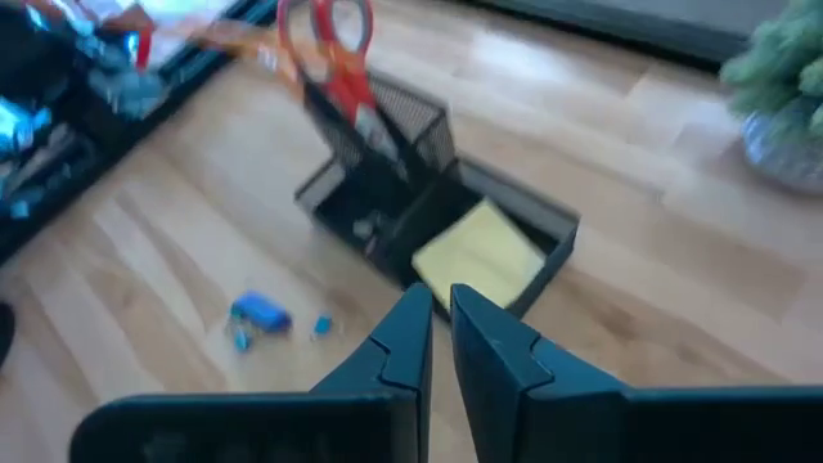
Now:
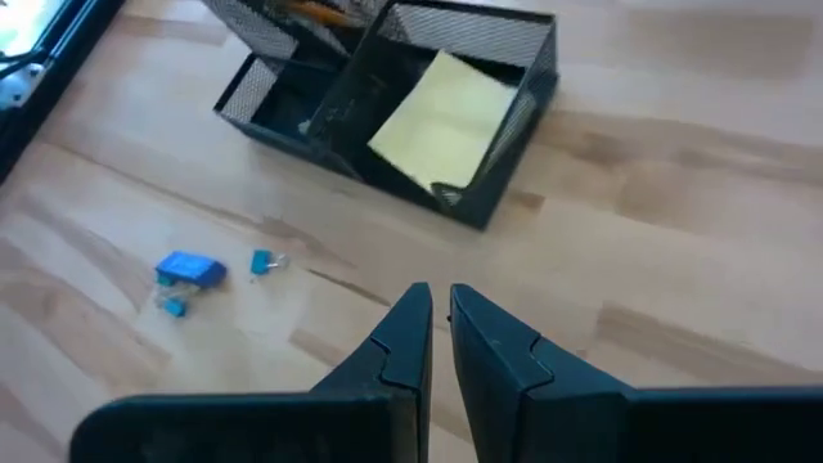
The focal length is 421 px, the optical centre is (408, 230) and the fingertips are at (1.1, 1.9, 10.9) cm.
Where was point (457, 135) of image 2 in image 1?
[489, 275]
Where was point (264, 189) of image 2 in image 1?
[328, 265]
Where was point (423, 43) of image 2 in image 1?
[474, 188]
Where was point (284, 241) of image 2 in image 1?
[346, 313]
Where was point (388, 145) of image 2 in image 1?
[429, 267]
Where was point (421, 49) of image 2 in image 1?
[469, 191]
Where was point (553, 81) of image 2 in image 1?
[570, 251]
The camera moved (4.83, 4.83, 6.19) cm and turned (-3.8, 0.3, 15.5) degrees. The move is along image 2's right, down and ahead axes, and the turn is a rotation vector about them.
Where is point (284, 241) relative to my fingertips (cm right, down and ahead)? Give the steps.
Same point in image 1: (346, 313)
Lens distortion: small
Corrected for the turn = (346, 313) rotated by (3.8, -0.3, -15.5) degrees = (365, 298)
Shift in x = 365 − 284 = 81 px
Pixels from centre = 365 − 408 = -43 px
Depth = (focal length × move right − pixels from centre × move ahead) ÷ shift = (421 × 4.83 − (-43) × 6.19) ÷ 81 = (2033.43 − (-266.17)) ÷ 81 = 2299.6 ÷ 81 = 28.4 cm
Right of the camera = (x − centre x) × depth ÷ focal length = (284 − 408) × 28.4 ÷ 421 = -8.4 cm
Down from the camera = (y − centre y) × depth ÷ focal length = (241 − 230) × 28.4 ÷ 421 = 0.7 cm
From the fingertips = (right, down, depth) − fingertips = (-8.4, 0.7, 28.4) − (1.1, 1.9, 10.9) = (-9.5, -1.2, 17.5) cm
Between the fingers? no
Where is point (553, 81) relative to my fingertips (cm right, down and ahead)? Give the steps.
Same point in image 1: (570, 251)
Lens distortion: small
Corrected for the turn = (570, 251) rotated by (3.8, -0.3, -15.5) degrees = (564, 180)
Shift in y = 180 − 81 = 99 px
Pixels from centre = 180 − 230 = -50 px
Depth = (focal length × move down − pixels from centre × move ahead) ÷ shift = (421 × 4.83 − (-50) × 6.19) ÷ 99 = (2033.43 − (-309.5)) ÷ 99 = 2342.93 ÷ 99 = 23.7 cm
Right of the camera = (x − centre x) × depth ÷ focal length = (553 − 408) × 23.7 ÷ 421 = 8.2 cm
Down from the camera = (y − centre y) × depth ÷ focal length = (81 − 230) × 23.7 ÷ 421 = -8.4 cm
From the fingertips = (right, down, depth) − fingertips = (8.2, -8.4, 23.7) − (1.1, 1.9, 10.9) = (7.1, -10.3, 12.8) cm
Between the fingers? no
